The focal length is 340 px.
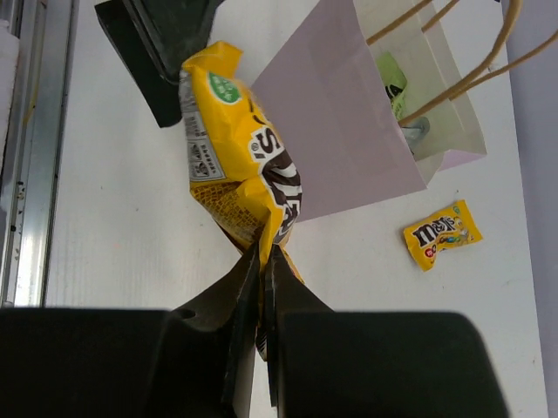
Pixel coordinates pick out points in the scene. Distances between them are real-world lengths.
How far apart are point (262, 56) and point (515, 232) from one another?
50.4 centimetres

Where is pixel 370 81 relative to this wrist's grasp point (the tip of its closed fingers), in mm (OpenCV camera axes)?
(65, -102, 69)

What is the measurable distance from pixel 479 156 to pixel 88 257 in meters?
0.345

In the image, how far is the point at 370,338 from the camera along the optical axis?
32 millimetres

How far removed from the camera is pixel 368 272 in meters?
0.441

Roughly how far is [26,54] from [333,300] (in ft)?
1.356

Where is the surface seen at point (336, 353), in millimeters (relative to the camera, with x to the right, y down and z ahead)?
(5, 13, 31)

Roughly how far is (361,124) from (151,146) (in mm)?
223

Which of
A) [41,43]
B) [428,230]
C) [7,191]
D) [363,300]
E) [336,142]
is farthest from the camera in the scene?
[428,230]

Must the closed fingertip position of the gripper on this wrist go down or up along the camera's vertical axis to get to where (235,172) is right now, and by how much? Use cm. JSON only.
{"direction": "up", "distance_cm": 3.2}

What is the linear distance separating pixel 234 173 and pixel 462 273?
494 millimetres

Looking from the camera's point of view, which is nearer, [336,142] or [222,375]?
[222,375]

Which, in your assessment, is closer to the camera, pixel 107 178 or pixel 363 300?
pixel 107 178

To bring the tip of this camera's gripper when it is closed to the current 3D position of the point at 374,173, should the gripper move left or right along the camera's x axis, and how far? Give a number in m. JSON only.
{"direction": "right", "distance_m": 0.075}

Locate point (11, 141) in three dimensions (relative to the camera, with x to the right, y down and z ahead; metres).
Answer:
(-0.246, -0.067, 0.310)

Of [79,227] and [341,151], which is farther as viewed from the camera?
[79,227]

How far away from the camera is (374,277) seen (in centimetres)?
44.4

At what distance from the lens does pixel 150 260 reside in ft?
1.107

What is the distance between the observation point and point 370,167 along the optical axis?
24.9 centimetres

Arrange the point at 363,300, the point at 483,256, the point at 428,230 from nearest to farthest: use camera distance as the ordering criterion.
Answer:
1. the point at 363,300
2. the point at 428,230
3. the point at 483,256

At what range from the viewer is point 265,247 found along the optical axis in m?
0.125

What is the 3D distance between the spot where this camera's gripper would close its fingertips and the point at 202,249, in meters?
0.225

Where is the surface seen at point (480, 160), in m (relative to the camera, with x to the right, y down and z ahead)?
(0.337, -0.089, 0.566)

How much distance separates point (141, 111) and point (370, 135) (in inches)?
9.68

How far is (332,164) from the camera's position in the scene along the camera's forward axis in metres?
0.284

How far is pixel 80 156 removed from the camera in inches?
12.84

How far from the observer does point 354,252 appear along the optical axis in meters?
0.437
